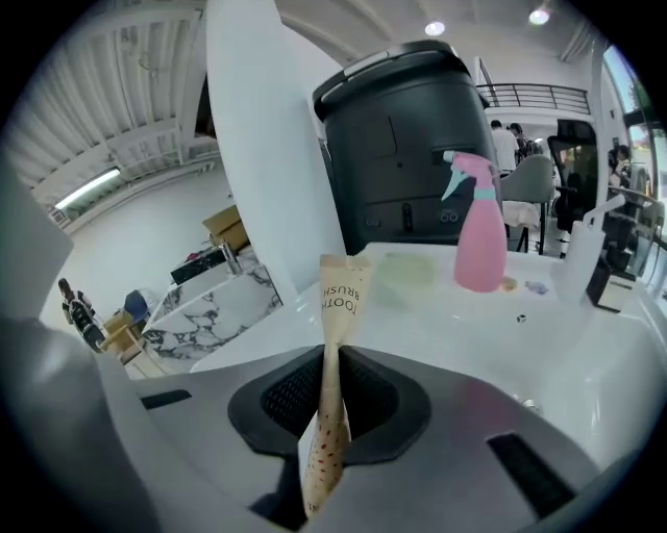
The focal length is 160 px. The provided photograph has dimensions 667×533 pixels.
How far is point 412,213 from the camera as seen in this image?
0.419 metres

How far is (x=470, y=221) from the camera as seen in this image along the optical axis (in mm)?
174

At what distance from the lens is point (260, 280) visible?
0.523 meters

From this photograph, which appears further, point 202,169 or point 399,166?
point 202,169

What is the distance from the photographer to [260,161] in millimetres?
339

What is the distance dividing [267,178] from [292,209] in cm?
10.8

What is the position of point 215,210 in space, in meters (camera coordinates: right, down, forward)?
(-2.696, -1.268, 2.931)

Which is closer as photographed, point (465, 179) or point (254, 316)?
point (465, 179)

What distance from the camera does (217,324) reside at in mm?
432

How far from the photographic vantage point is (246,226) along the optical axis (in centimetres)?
48.4

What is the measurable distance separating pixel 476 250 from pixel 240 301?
2.027 feet

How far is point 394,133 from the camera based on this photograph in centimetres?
33.7

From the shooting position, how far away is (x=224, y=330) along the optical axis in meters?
0.449

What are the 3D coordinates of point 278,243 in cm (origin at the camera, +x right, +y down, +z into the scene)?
(-15.5, -6.6, 41.8)

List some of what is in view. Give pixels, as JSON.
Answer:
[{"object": "slim tan paper toothbrush packet", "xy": [341, 303]}, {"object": "pink plastic spray bottle", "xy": [479, 224]}]

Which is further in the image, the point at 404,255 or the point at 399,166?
the point at 399,166

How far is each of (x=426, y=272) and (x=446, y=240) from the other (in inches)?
8.13

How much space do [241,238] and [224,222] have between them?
0.811 feet
